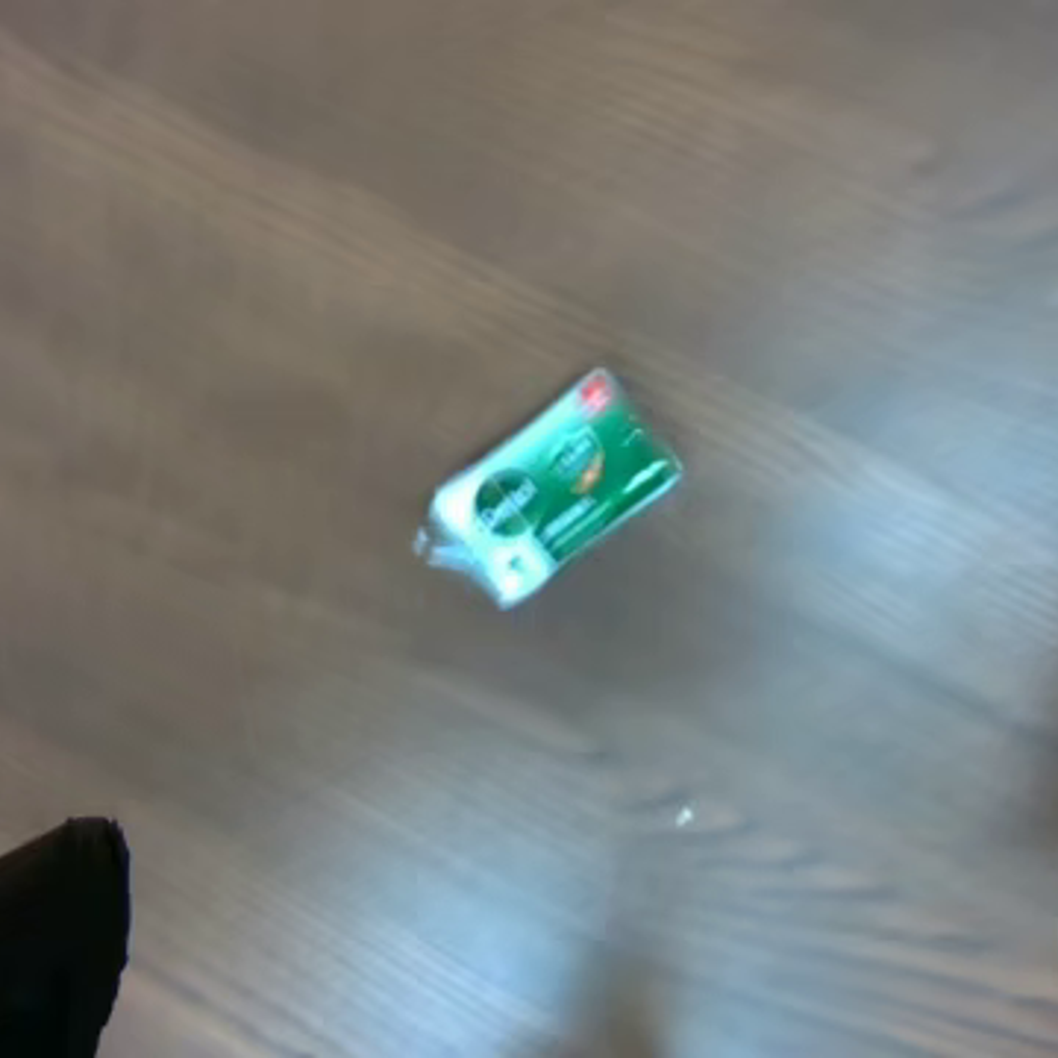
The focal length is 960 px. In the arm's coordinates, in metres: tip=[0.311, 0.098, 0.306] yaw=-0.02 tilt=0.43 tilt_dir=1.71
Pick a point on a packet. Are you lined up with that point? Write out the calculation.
Packet: pixel (542, 498)
Going straight down, the gripper lands at: (661, 592)
Offset right in the picture ≈ -0.048 m
Offset up in the picture ≈ 0.039 m
Picture right, in the arm's axes = (cos(yaw), sin(yaw)) = (cos(-0.02), sin(-0.02)) = (1.000, -0.020)
Picture up, in the arm's axes = (-sin(yaw), cos(yaw)) = (0.020, 1.000)
Move = offset right * picture right + offset up * picture up = -0.048 * (1.000, -0.020) + 0.039 * (0.020, 1.000) = (-0.047, 0.040) m
New position = tip + move = (0.311, 0.098) + (-0.047, 0.040) = (0.264, 0.138) m
Distance to move = sqrt((-0.047)^2 + 0.040^2) = 0.062 m
Lined up (within 0.02 m)? 0.062 >= 0.02, so no
